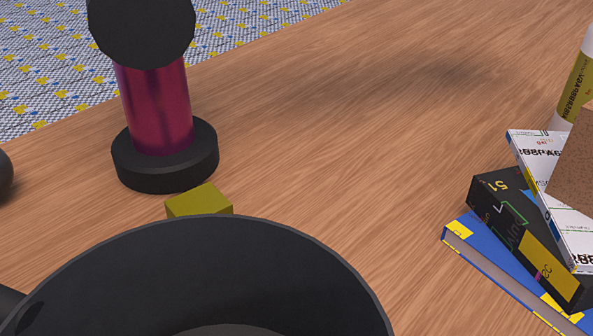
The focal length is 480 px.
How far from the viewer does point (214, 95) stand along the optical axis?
0.652 meters

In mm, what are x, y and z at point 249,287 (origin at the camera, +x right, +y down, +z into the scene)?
(-33, 85, 338)

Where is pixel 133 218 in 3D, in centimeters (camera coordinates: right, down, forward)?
(-15.9, 4.9, 46.2)

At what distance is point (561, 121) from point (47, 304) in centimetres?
53.4

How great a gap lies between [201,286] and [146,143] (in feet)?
0.632

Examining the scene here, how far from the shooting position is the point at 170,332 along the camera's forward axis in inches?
13.99

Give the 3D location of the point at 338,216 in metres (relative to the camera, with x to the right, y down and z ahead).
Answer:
(0.041, 0.048, 0.466)

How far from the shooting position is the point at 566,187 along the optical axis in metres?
0.381

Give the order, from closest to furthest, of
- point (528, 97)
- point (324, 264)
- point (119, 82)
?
point (324, 264), point (119, 82), point (528, 97)

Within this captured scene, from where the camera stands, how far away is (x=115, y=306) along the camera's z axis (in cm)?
30.9

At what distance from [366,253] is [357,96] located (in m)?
0.286

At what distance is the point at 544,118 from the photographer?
2.007 ft

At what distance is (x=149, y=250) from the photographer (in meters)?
0.303

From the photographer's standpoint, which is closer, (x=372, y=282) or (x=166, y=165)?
(x=372, y=282)

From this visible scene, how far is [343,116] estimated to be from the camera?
0.612m

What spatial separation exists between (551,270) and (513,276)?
1.20 inches

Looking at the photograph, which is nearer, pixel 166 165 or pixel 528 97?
pixel 166 165

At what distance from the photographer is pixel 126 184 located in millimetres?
490

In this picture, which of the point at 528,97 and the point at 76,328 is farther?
the point at 528,97

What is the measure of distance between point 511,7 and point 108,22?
2.707 ft

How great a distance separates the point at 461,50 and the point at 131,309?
0.656m

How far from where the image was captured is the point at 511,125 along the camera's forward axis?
23.55 inches

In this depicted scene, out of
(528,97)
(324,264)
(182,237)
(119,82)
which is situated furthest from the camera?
(528,97)
